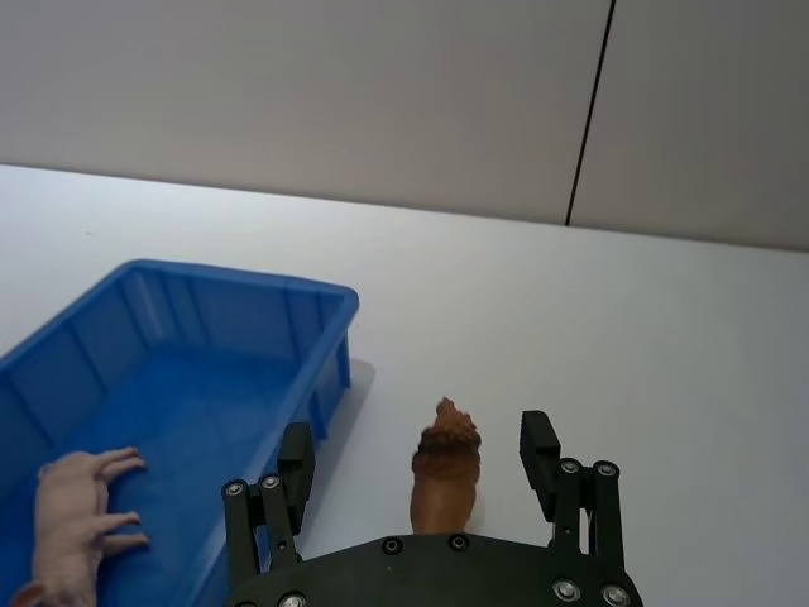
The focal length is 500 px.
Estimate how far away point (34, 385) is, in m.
0.288
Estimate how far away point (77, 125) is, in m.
0.625
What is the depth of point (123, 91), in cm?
58.1
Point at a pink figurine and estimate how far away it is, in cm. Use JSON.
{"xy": [77, 524], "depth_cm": 24.3}
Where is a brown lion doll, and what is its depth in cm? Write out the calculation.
Location: (445, 469)
Edge pixels: (412, 464), (479, 467)
Size in pixels = √((479 - 412)² + (467 - 464)²) = 67 px
Actual size ≈ 3.3 cm
Distance from the camera = focal length × actual size / size in pixels = 500 × 3.3 / 67 = 24.6 cm
